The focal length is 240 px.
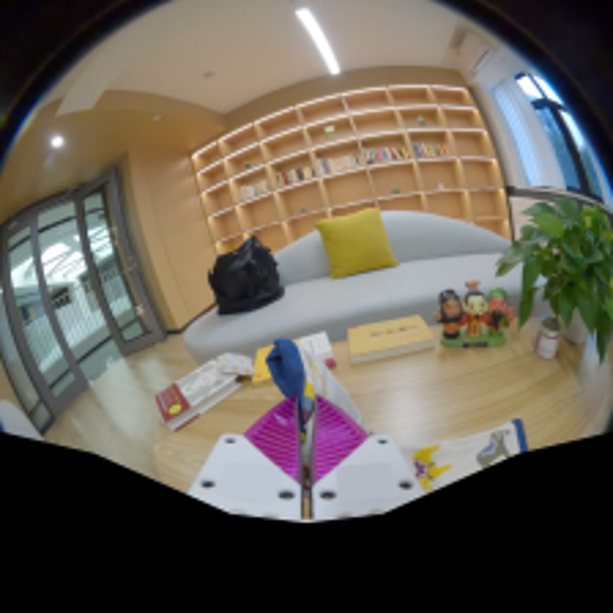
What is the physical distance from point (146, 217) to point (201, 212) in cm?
85.7

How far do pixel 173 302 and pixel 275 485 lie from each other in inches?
103.87

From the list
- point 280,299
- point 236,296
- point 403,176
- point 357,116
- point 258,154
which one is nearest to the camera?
point 236,296

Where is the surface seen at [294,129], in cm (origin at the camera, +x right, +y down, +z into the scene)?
(-14.6, -201.7, 219.9)

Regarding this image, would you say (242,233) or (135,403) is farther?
(242,233)

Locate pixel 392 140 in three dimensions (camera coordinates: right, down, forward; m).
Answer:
(1.010, -1.940, 2.184)

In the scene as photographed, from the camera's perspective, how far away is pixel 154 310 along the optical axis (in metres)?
2.286

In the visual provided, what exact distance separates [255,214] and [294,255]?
1794 mm

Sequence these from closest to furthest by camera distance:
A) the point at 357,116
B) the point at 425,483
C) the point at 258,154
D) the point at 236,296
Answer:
1. the point at 425,483
2. the point at 236,296
3. the point at 357,116
4. the point at 258,154

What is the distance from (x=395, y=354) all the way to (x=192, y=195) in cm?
301.2

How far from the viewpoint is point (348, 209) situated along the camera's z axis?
104.57 inches

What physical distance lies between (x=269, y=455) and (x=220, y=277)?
1130 millimetres

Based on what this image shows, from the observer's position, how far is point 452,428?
0.293 meters

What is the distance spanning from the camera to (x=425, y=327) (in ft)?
1.803

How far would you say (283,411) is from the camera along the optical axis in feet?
0.386

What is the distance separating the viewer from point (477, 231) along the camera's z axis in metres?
1.193

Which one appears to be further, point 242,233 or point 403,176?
point 242,233

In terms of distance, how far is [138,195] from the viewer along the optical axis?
5.920ft

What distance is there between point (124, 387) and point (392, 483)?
2.204 meters

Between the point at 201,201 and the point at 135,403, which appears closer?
the point at 135,403

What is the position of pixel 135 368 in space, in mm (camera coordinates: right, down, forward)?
(-1630, 593, 1781)

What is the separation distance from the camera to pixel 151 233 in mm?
2021

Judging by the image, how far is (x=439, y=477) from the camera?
221mm
